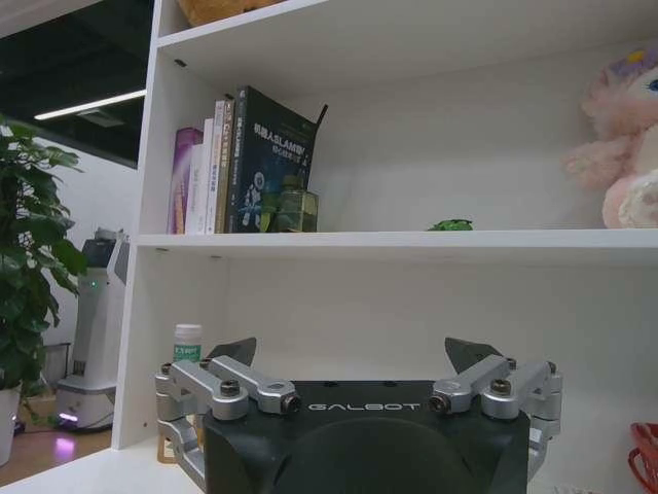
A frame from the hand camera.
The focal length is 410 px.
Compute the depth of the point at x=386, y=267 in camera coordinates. 72.7 cm
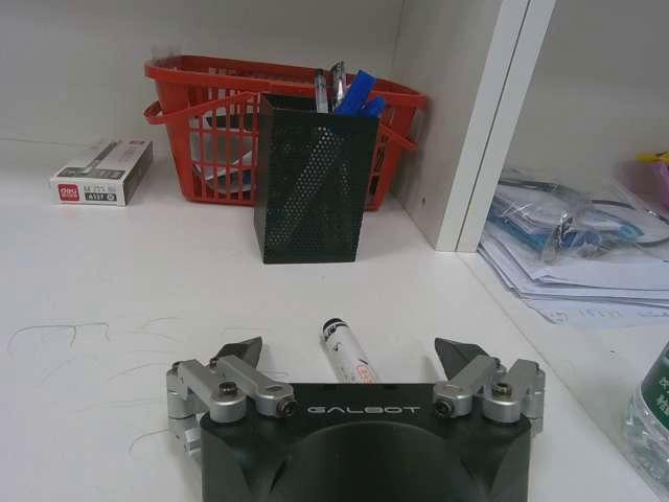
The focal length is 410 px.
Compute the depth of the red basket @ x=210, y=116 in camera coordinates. 33.3 cm
